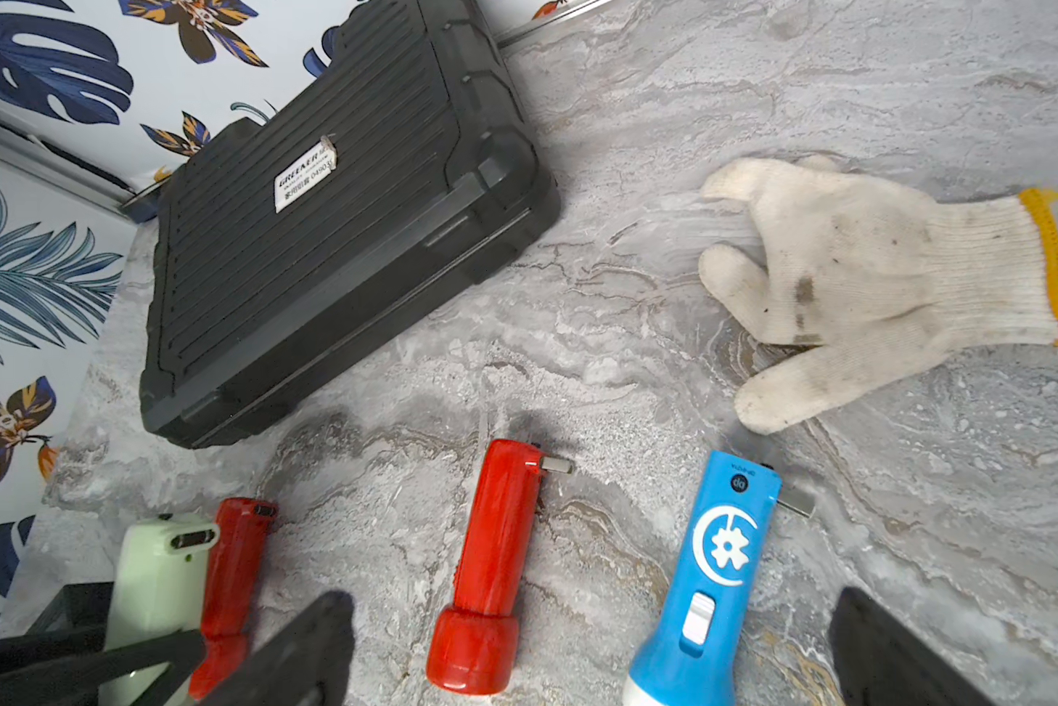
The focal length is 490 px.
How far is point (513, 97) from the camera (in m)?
0.363
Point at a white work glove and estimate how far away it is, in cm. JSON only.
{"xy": [900, 279], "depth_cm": 24.8}
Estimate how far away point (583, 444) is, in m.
0.311
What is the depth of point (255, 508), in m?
0.378
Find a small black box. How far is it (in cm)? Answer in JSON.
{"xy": [305, 257], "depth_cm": 35.9}
